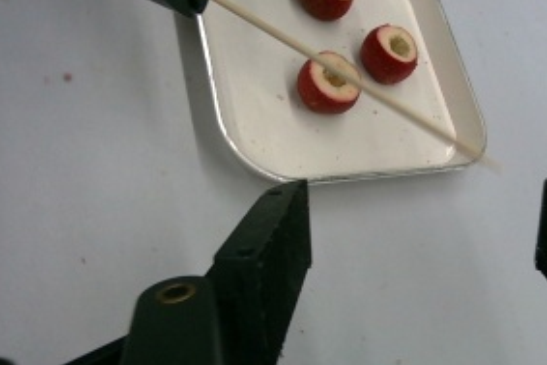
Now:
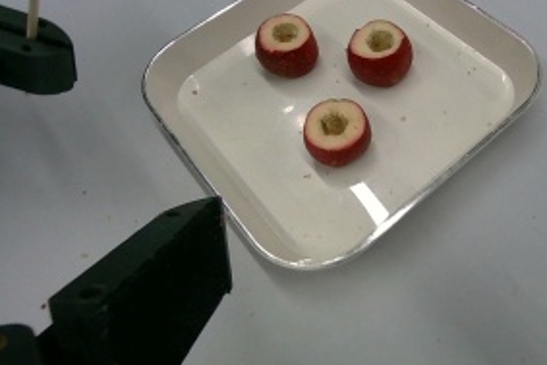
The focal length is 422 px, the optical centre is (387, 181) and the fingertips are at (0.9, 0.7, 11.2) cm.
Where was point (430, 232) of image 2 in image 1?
[347, 206]
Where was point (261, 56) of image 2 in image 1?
out of view
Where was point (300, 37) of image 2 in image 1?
out of view
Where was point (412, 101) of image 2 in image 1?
[387, 105]
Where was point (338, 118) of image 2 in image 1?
[337, 74]
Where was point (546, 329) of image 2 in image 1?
[389, 326]
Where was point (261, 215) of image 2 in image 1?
[225, 97]
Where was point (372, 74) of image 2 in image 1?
[377, 64]
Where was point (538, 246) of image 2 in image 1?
[413, 266]
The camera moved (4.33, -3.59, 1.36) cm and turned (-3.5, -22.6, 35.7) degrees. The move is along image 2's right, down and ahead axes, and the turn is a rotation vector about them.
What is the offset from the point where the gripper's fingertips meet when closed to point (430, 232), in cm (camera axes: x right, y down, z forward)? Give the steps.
Same point in image 1: (347, 206)
Lens distortion: small
Without the rotation = (347, 206) rotated by (3.5, 22.6, -35.7) degrees = (522, 149)
Shift in x = 522 − 430 = 92 px
Pixels from centre = 522 − 387 = 135 px
Depth = (focal length × move right − pixels from centre × move ahead) ÷ shift = (422 × 4.33 − 135 × 1.36) ÷ 92 = (1827.26 − 183.6) ÷ 92 = 1643.66 ÷ 92 = 17.9 cm
Right of the camera = (x − centre x) × depth ÷ focal length = (430 − 387) × 17.9 ÷ 422 = 1.8 cm
Down from the camera = (y − centre y) × depth ÷ focal length = (232 − 181) × 17.9 ÷ 422 = 2.2 cm
From the fingertips = (right, down, depth) − fingertips = (1.8, 2.2, 17.9) − (0.9, 0.7, 11.2) = (0.9, 1.5, 6.7) cm
Between the fingers? no
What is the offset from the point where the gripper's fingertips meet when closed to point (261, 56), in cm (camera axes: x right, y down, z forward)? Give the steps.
Same point in image 1: out of view, so can't triangulate
Depth ≈ 20.4 cm
Right of the camera = (x − centre x) × depth ÷ focal length = (261 − 387) × 20.4 ÷ 422 = -6.1 cm
Down from the camera = (y − centre y) × depth ÷ focal length = (56 − 181) × 20.4 ÷ 422 = -6.0 cm
From the fingertips = (right, down, depth) − fingertips = (-6.1, -6.0, 20.4) − (0.9, 0.7, 11.2) = (-7.0, -6.7, 9.2) cm
Between the fingers? no
